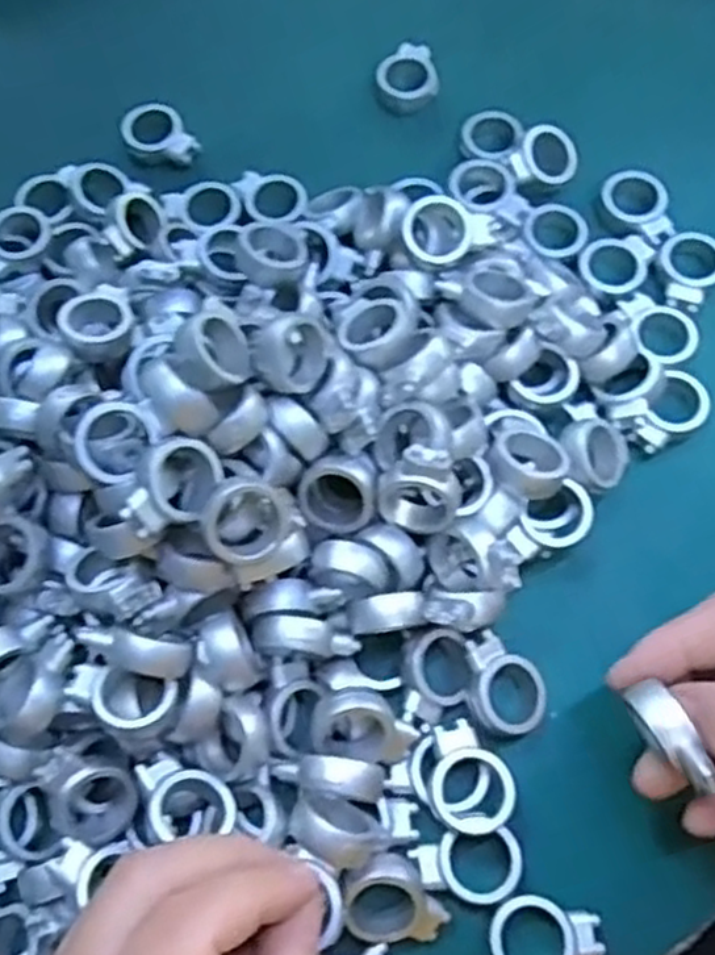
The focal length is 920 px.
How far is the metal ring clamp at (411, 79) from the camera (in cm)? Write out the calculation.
Edges: (407, 42), (407, 114)
Real size ≈ 3.2 cm
Size in pixels = 114 − 42 = 72 px
Depth = focal length × real size ÷ size in pixels = 920 × 3.2 ÷ 72 = 40.9 cm
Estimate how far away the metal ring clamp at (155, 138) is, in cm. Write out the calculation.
Edges: (121, 138), (196, 139)
Real size ≈ 3.3 cm
Size in pixels = √((196 − 121)² + (139 − 138)²) = 75 px
Depth = focal length × real size ÷ size in pixels = 920 × 3.3 ÷ 75 = 40.5 cm
